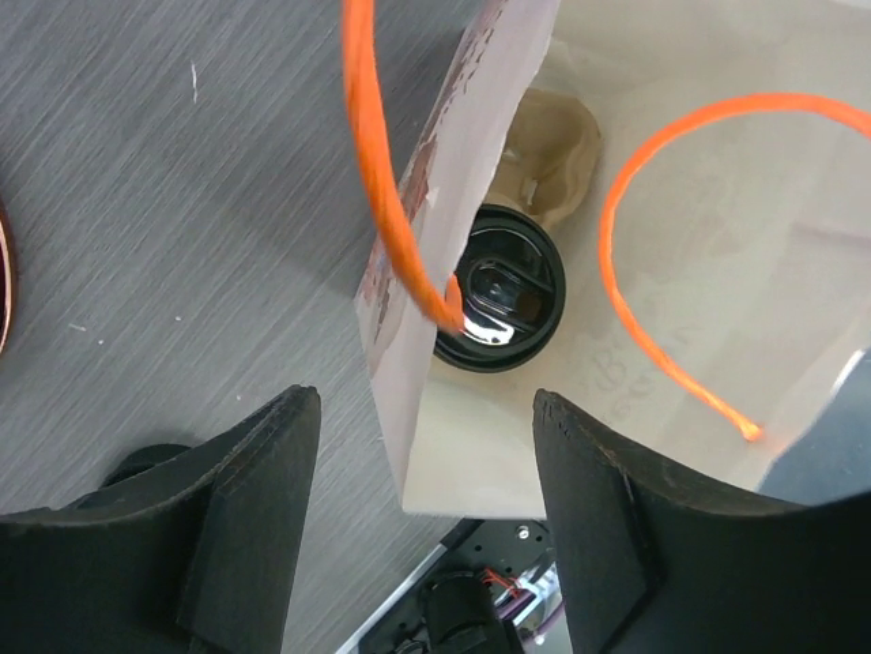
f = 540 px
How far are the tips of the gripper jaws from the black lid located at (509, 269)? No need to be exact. I estimate 141 mm.
